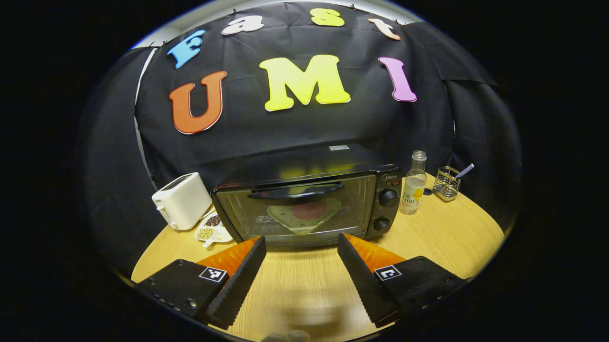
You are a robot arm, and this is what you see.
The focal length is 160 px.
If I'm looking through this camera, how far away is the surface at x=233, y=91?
Approx. 18.1 inches.
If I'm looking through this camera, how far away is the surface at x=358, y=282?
Approx. 3.0 inches.
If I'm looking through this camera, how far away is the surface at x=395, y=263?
Approx. 3.0 inches.
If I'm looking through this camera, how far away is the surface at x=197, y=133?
Approx. 19.1 inches.
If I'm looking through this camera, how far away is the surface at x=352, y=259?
Approx. 3.9 inches.
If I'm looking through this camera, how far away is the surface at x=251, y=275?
Approx. 3.6 inches.
